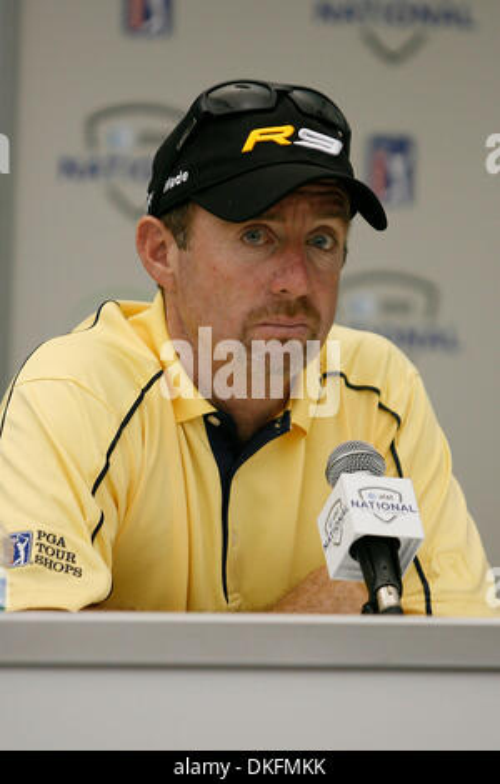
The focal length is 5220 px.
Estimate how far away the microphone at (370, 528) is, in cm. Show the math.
Edges: (383, 459), (362, 612)
Actual size parallel to the image plane ≈ 11.6 cm
Size in pixels = √((383 - 362)² + (612 - 459)²) = 154 px
Depth = focal length × actual size / size in pixels = 5220 × 11.6 / 154 = 393.2 cm
